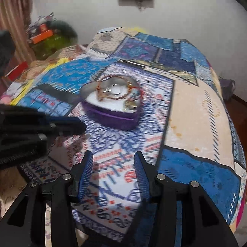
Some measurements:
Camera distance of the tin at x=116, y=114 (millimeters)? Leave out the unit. 145
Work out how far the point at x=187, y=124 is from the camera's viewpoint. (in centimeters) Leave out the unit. 18.5
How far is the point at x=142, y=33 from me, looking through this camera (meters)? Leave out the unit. 0.648
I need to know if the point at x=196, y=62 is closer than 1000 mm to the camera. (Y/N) Y
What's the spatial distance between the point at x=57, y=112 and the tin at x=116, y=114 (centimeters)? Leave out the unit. 12.4
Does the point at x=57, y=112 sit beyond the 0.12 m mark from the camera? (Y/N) Y
